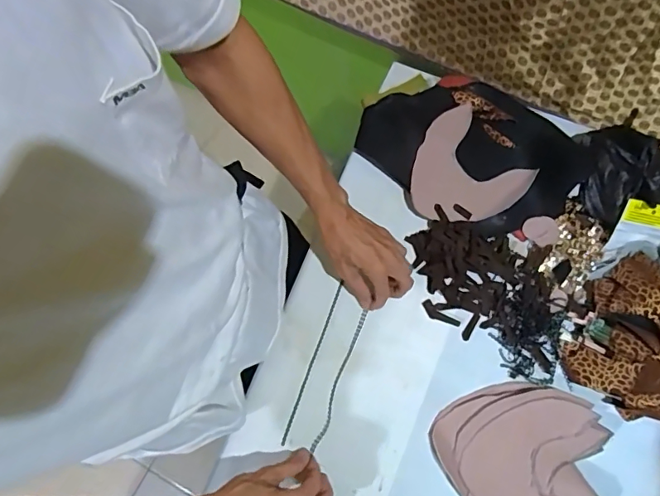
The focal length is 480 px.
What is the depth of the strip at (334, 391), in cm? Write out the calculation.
Edges: (365, 310), (312, 454)
True size ≈ 20.5 cm
Apparent size = √((365 - 312)² + (454 - 310)²) = 153 px
Depth = focal length × true size / apparent size = 480 × 20.5 / 153 = 64.3 cm
